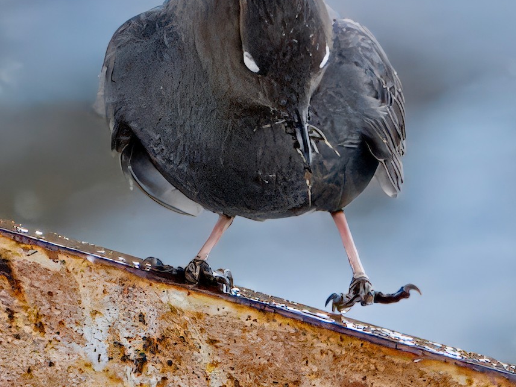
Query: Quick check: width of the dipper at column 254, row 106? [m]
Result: 0.088 m
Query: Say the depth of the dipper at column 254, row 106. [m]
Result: 0.318 m
